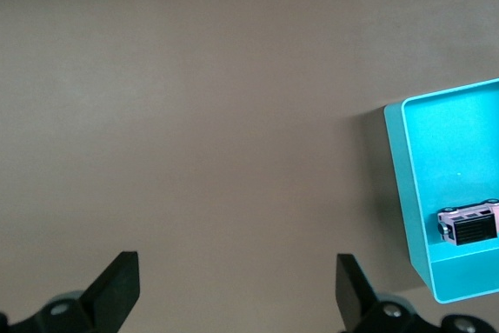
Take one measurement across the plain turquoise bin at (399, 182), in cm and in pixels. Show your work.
Actual size ≈ 33.9 cm
Edge pixels: (460, 87), (497, 291)
Size in pixels = √((497 − 460)² + (291 − 87)²) = 207 px
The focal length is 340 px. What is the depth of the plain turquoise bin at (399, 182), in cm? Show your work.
Distance from the camera = focal length × actual size ÷ size in pixels = 340 × 33.9 ÷ 207 = 55.7 cm
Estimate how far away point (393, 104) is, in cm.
54.4
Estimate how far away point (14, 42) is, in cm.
57.2
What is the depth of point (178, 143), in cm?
59.0
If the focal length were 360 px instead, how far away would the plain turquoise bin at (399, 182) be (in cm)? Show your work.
Distance from the camera = focal length × actual size ÷ size in pixels = 360 × 33.9 ÷ 207 = 59.0 cm
